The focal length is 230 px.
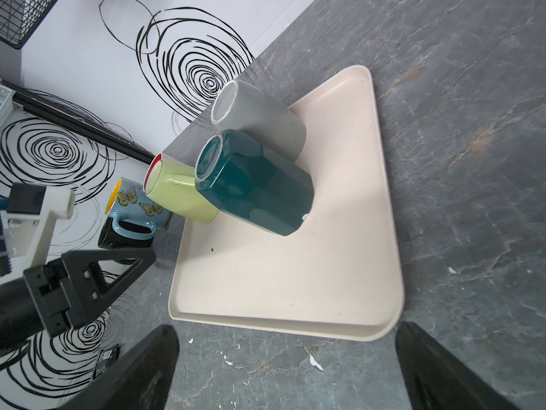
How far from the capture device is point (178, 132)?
806 mm

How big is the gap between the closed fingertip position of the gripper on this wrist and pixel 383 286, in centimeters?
11.6

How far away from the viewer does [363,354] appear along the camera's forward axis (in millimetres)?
175

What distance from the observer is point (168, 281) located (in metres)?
0.469

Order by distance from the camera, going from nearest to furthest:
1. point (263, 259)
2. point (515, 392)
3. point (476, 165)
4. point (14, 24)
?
1. point (515, 392)
2. point (476, 165)
3. point (263, 259)
4. point (14, 24)

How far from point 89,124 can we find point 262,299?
0.867m

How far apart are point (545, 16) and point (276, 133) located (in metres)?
0.235

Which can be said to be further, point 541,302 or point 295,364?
point 295,364

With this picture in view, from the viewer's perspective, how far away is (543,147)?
0.446ft

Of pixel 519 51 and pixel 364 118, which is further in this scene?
pixel 364 118

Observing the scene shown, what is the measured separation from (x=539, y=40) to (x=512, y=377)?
212 millimetres

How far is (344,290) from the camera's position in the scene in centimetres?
20.0

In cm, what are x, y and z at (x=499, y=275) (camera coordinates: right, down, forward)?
(14.1, 4.1, 13.3)

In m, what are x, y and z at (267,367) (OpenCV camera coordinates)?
(-0.005, 0.156, 0.237)

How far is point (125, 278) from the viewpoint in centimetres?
25.8

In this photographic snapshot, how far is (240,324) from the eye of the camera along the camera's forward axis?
0.283 m

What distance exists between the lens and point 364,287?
0.616ft

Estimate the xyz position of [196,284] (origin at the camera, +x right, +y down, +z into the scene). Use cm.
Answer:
(-12.4, 12.1, 38.4)

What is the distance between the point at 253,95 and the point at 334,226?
0.158 meters

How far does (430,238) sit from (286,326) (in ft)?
0.505

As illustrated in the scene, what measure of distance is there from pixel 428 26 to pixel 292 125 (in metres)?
0.167

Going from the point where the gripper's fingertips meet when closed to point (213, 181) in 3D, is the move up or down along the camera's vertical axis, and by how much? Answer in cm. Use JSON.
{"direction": "up", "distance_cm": 7.0}

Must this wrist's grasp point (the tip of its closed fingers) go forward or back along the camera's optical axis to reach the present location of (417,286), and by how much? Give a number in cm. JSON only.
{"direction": "forward", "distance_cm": 6.7}

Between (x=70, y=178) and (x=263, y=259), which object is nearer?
(x=263, y=259)

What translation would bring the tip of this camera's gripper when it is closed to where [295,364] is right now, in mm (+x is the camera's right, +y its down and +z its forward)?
(15, 90, 120)

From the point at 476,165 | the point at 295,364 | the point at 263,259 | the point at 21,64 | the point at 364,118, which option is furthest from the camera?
the point at 21,64

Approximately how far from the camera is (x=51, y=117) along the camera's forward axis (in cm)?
73.4
